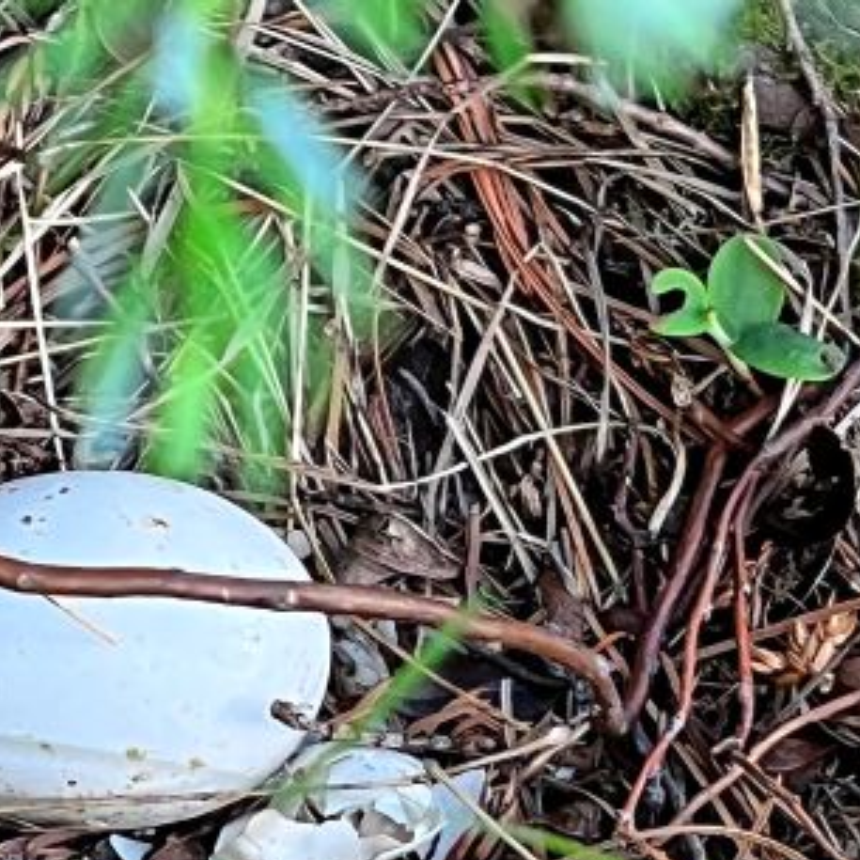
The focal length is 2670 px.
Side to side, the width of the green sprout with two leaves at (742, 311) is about 19 millimetres.
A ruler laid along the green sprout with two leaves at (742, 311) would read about 32 millimetres.
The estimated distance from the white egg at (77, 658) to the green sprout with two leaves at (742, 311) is 123 millimetres.
